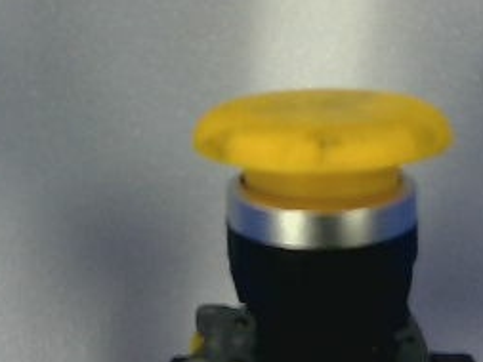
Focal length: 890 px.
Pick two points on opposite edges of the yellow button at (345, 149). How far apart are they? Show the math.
Real size: about 4.2 cm
Endpoints: (197, 149), (443, 149)
Size in the image = 443 - 197 = 246 px
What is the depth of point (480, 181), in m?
0.195
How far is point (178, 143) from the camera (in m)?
0.191
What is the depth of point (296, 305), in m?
0.137
